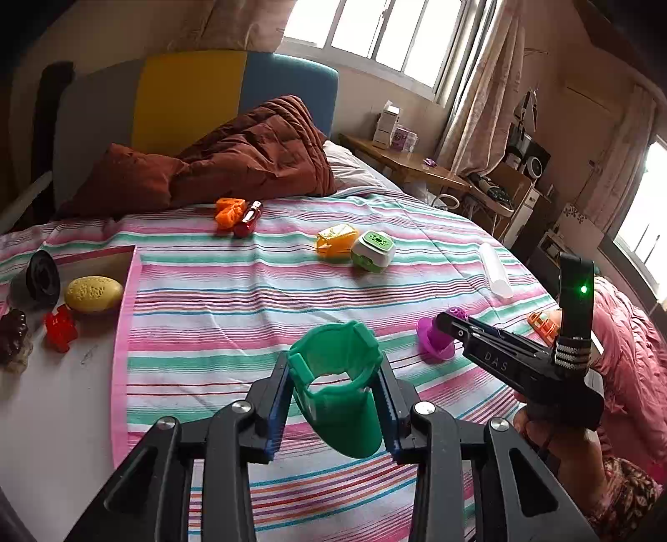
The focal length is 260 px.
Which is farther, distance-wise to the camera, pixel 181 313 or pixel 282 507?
pixel 181 313

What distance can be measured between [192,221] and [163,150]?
0.614 m

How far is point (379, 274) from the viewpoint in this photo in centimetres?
33.4

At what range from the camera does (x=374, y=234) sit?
33.0cm

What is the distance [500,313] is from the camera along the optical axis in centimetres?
34.8

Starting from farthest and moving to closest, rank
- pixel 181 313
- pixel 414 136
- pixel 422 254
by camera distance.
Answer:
pixel 414 136 → pixel 422 254 → pixel 181 313

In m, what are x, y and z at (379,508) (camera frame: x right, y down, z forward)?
(0.033, 0.147, 0.125)

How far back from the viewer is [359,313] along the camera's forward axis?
0.271 meters

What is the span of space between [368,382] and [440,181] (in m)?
1.088

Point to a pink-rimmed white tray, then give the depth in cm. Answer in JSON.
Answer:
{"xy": [121, 334], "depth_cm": 14.2}

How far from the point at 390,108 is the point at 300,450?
1240 millimetres

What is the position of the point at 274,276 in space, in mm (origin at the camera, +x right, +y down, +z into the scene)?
(-62, -17, 279)

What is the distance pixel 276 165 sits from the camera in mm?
417

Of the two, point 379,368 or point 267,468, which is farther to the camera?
point 267,468

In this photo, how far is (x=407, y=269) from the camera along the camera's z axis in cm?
36.2

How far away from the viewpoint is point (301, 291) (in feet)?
0.900

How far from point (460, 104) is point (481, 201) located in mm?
673

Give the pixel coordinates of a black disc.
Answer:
(42, 277)

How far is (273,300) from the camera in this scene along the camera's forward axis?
249 mm
